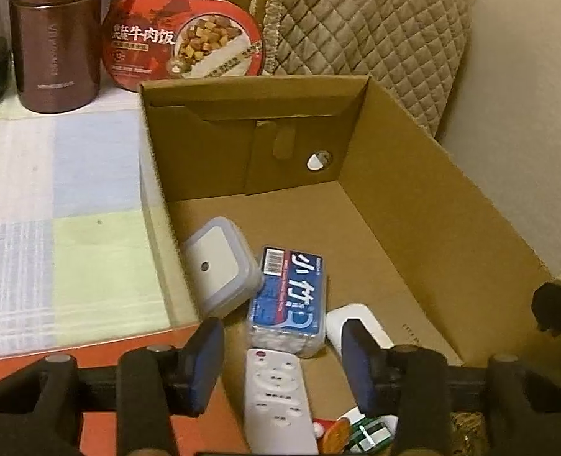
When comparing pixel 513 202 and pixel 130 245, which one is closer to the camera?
pixel 130 245

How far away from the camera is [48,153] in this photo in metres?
0.451

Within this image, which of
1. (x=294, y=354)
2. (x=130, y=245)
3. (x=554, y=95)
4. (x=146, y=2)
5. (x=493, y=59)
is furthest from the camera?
(x=493, y=59)

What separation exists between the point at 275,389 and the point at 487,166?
0.747 meters

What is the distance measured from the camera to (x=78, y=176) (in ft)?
1.426

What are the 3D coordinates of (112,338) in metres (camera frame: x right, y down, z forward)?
(-0.125, 0.083, 0.324)

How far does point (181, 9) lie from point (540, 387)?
21.47 inches

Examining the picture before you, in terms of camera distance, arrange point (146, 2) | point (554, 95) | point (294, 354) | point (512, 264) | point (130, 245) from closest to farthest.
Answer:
point (512, 264)
point (294, 354)
point (130, 245)
point (146, 2)
point (554, 95)

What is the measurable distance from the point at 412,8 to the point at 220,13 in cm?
35.1

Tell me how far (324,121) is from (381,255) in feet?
0.450

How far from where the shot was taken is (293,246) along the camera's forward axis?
421 millimetres

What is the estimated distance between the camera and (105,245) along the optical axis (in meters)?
0.384

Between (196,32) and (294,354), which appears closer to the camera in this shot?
(294,354)

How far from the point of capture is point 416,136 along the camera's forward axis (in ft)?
1.198

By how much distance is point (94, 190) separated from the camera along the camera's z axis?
0.426 meters

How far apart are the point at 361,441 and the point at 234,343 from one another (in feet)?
0.391

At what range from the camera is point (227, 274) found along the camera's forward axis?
32.3cm

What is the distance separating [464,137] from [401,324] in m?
0.655

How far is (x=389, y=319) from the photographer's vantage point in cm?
38.0

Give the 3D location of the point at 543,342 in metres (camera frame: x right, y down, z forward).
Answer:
(0.173, 0.077, 0.265)

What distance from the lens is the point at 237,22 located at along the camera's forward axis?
20.26 inches

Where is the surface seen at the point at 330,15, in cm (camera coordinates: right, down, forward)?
(7.3, -31.5, 63.7)
